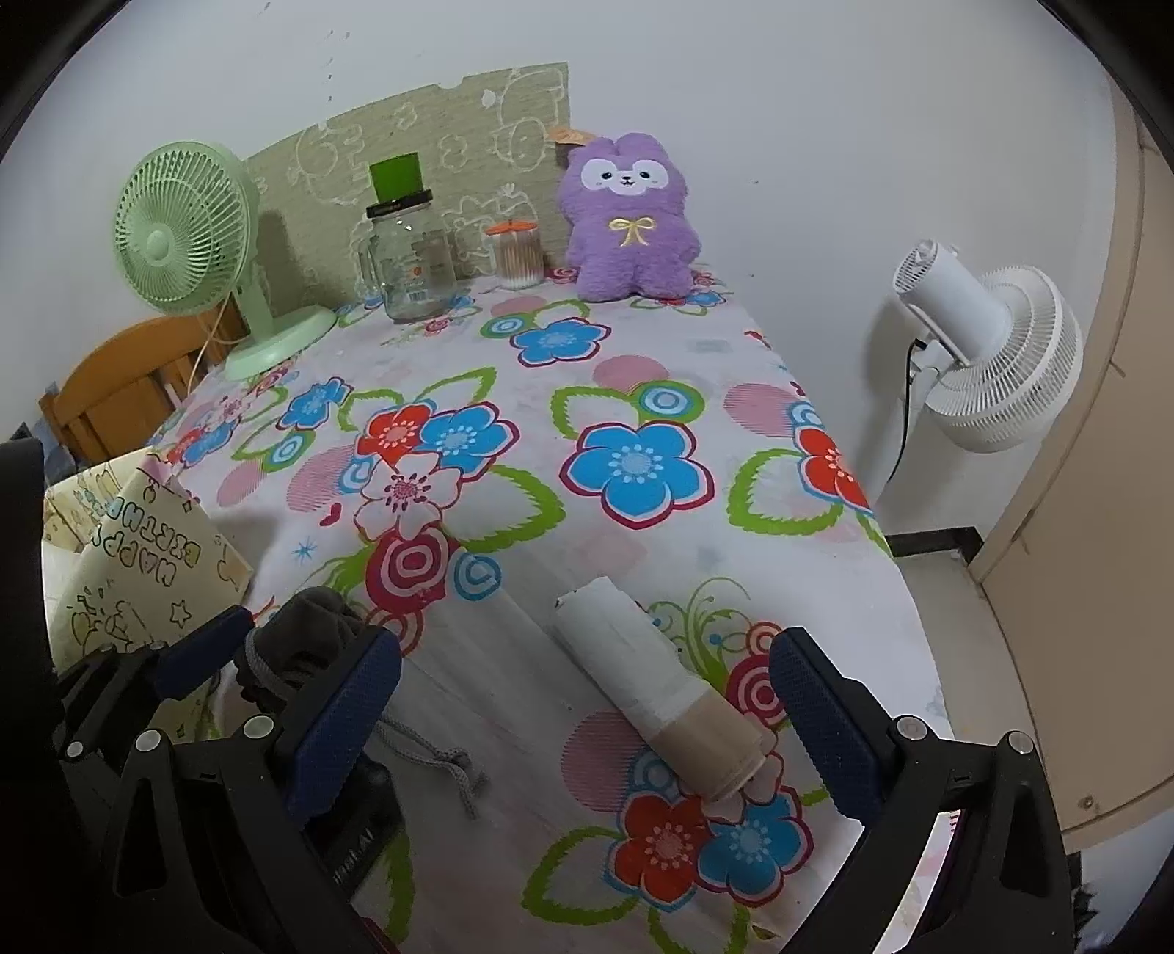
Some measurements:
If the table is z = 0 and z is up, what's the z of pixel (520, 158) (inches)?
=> 6 in
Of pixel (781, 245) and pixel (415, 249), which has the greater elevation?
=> Pixel (415, 249)
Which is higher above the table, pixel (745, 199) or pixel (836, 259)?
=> Pixel (745, 199)
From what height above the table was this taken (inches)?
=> 6 in
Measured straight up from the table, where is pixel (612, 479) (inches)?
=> 0 in
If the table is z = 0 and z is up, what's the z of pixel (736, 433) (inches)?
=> 0 in
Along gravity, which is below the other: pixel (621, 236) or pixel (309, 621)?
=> Pixel (309, 621)
